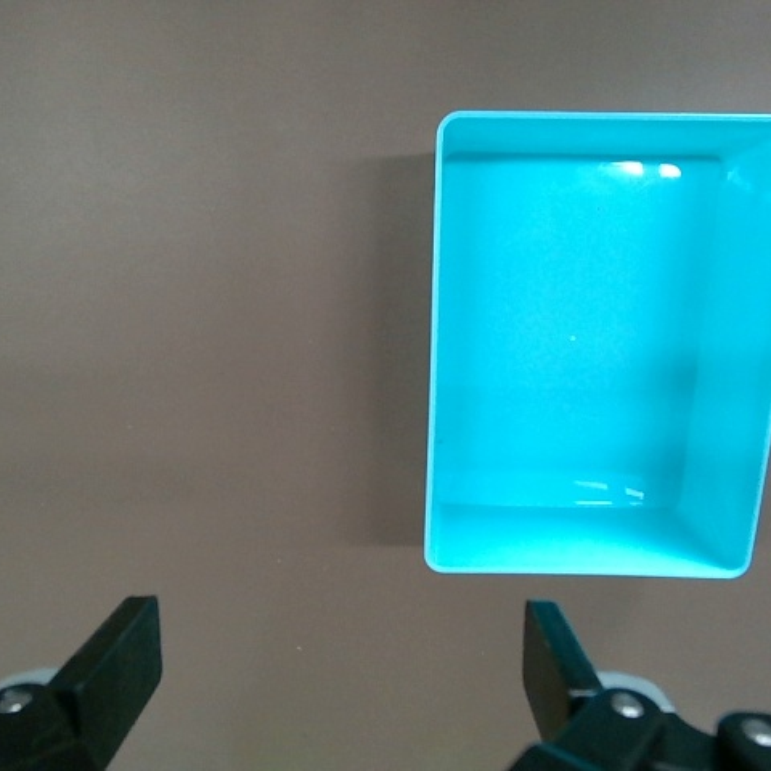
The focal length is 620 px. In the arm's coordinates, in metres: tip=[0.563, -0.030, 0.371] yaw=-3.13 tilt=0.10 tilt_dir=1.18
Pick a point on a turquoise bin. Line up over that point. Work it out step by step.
Turquoise bin: at (615, 273)
Going straight down, the gripper lands at: (389, 367)
Error right in the image ≈ 0.186 m
Error up in the image ≈ 0.077 m
Image right, in the arm's axes = (cos(yaw), sin(yaw)) = (cos(-3.13), sin(-3.13)) = (-1.000, -0.012)
Image up, in the arm's axes = (-sin(yaw), cos(yaw)) = (0.012, -1.000)
Move = error right × image right + error up × image up = 0.186 × (-1.000, -0.012) + 0.077 × (0.012, -1.000) = (-0.185, -0.079) m
Target = tip + move = (0.563, -0.030) + (-0.185, -0.079) = (0.378, -0.109) m
Distance to move = √((-0.185)² + (-0.079)²) = 0.201 m
Lined up already (within 0.02 m)? 0.201 ≥ 0.02, so no
